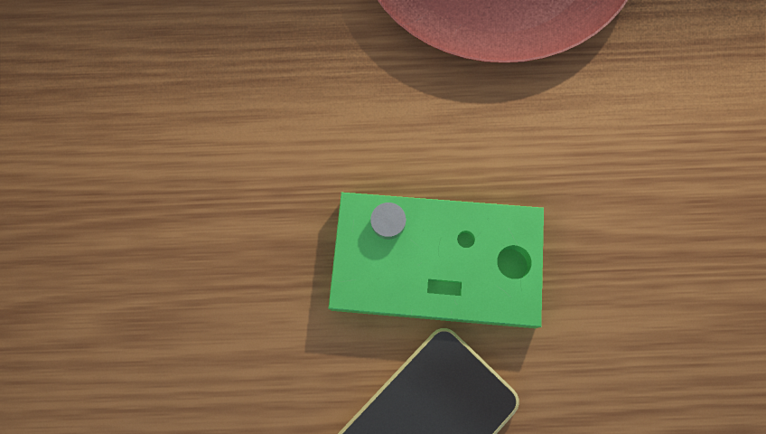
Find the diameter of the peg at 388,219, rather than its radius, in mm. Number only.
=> 22
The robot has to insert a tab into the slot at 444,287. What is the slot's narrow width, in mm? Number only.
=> 9
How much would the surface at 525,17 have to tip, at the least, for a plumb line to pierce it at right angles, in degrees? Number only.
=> 0
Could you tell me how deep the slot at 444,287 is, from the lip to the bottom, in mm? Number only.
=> 5
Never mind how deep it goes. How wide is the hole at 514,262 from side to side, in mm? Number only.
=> 22
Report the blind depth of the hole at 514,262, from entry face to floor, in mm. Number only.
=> 13
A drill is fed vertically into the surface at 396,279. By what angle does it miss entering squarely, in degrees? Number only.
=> 0
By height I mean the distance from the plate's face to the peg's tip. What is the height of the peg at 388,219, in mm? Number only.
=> 8
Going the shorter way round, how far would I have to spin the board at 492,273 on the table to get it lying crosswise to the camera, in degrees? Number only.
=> 5
